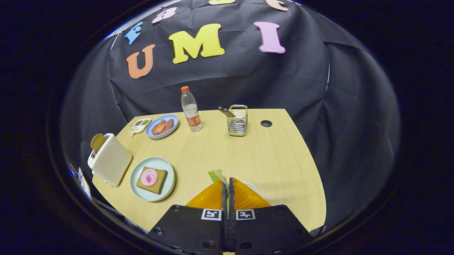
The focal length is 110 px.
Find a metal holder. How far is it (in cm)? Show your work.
Position in the image: (237, 122)
Opposite edges: (227, 120), (247, 120)
Size in the image = 247 − 227 = 20 px
Actual size ≈ 7.5 cm
Distance from the camera = focal length × actual size ÷ size in the image = 110 × 7.5 ÷ 20 = 41.2 cm
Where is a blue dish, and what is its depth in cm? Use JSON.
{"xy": [169, 116], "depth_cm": 61.6}
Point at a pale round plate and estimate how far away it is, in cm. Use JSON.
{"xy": [155, 162], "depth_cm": 35.0}
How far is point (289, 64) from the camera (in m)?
0.53
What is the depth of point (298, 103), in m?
0.70
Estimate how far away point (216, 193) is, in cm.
9.9
